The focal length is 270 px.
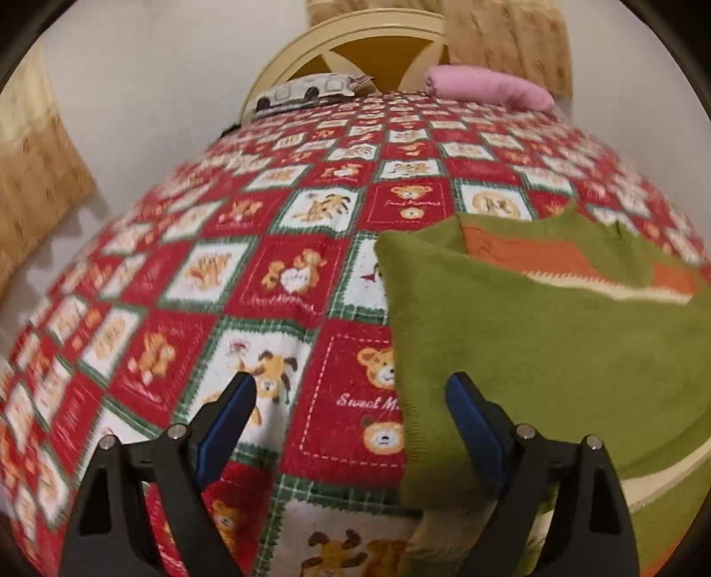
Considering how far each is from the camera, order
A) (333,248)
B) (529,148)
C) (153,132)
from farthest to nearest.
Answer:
(153,132), (529,148), (333,248)

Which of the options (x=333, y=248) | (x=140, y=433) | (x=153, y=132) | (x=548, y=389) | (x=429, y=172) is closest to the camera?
(x=548, y=389)

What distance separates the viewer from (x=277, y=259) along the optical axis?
0.231 m

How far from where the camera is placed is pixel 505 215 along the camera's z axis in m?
0.224

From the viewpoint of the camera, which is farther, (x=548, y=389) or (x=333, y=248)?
(x=333, y=248)

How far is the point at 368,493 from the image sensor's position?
0.100m

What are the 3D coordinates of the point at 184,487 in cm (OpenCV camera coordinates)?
(-4.1, 4.6, 4.7)

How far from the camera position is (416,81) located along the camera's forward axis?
109.7 cm

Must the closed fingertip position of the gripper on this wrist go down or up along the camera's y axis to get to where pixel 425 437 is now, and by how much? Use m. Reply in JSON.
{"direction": "down", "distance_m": 0.025}

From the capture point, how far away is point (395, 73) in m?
1.086

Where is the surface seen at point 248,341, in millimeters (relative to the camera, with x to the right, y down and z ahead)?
(-68, 26, 176)

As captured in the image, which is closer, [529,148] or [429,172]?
[429,172]

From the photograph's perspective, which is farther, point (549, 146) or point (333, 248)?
point (549, 146)

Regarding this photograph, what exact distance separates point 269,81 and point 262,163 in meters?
1.384

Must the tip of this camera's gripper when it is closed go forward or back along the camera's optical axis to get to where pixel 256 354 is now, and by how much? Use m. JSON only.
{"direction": "forward", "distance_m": 0.037}

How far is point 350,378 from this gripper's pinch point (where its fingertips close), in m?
0.016

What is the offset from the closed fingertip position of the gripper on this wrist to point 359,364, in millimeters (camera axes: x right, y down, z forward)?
(7, -1, 20)

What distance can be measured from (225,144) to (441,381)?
3.353 feet

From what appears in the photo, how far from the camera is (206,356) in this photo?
0.172 meters

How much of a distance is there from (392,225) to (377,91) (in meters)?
1.479

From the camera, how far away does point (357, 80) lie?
102.7 cm

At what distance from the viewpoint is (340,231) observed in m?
0.243

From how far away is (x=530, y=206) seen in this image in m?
0.230

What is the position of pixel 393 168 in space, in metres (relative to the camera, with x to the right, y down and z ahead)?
(0.062, -0.178, 0.326)

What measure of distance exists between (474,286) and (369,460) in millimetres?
109

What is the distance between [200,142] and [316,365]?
7.177ft
